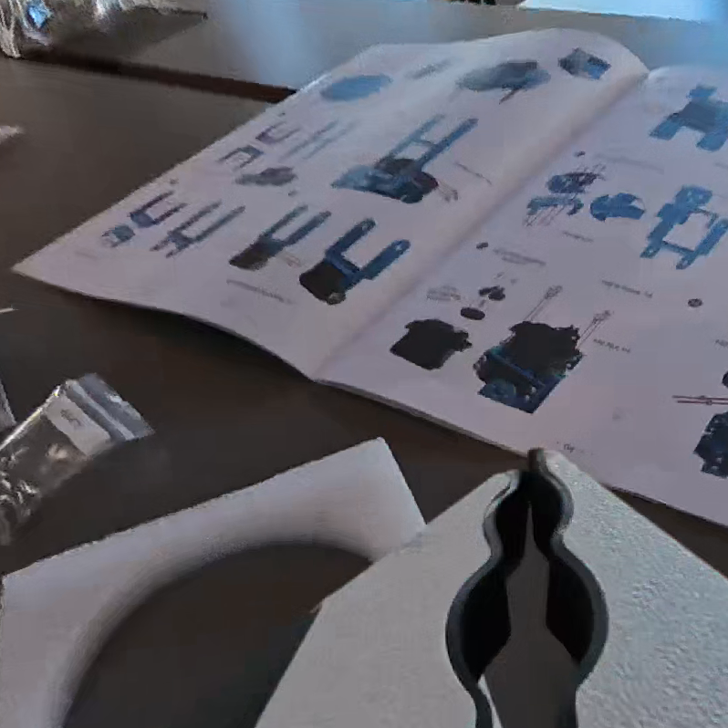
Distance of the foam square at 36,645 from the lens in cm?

Roughly 20.9 cm from the viewpoint.

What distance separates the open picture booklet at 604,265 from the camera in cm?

It's about 29.6 cm away.

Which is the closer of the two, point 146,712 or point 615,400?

Should be point 146,712.

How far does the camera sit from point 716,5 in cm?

Point 716,5 sits about 163.2 cm away.

